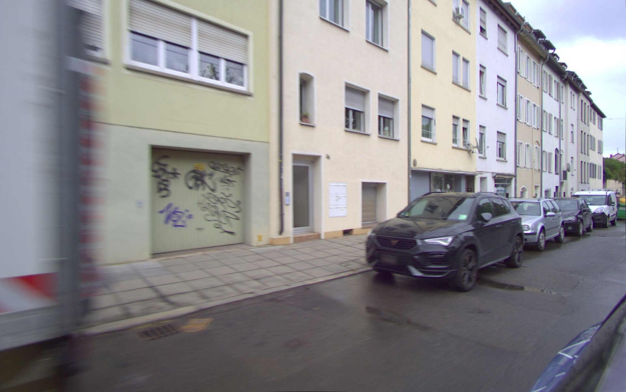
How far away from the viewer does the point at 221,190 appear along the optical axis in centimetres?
807

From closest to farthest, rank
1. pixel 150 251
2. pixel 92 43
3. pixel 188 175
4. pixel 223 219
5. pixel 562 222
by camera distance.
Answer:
pixel 92 43 < pixel 150 251 < pixel 188 175 < pixel 223 219 < pixel 562 222

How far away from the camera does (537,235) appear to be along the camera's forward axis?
878 cm

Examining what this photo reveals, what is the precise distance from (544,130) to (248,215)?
27655 mm

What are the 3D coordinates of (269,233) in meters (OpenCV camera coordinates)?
(-1.04, 1.05, 8.54)

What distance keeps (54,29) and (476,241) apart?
5.79 m

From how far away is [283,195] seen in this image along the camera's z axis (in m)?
8.52

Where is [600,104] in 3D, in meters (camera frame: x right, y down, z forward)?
(37.20, -10.75, 41.33)

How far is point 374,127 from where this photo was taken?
11273 millimetres

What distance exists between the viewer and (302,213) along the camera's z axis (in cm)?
1039

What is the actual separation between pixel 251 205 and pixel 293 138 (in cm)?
216

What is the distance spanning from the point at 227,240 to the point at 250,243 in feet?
1.95

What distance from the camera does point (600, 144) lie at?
4313cm

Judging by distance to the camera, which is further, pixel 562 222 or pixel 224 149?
pixel 562 222

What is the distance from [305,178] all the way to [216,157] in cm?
316

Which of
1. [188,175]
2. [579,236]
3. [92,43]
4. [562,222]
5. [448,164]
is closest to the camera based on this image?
[92,43]

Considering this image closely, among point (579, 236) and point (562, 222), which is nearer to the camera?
point (562, 222)

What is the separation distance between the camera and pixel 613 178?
51075mm

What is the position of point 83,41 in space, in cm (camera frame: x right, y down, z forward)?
(-109, -70, 157)

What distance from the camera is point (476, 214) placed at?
229 inches

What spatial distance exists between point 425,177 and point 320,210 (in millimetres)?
6406

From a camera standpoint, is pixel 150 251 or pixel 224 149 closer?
pixel 150 251

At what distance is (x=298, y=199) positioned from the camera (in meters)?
10.5
